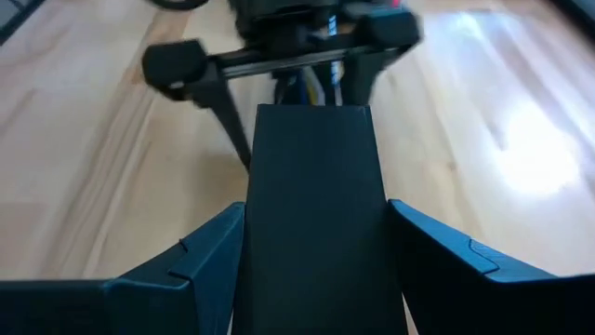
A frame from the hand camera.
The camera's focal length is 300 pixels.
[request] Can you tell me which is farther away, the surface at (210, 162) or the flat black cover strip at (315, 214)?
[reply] the surface at (210, 162)
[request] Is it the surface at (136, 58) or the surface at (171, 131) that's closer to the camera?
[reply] the surface at (171, 131)
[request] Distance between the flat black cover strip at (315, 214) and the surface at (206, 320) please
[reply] roughly 4.4 centimeters
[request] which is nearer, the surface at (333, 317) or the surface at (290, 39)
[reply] the surface at (333, 317)
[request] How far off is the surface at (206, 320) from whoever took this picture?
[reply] roughly 6.5 centimeters
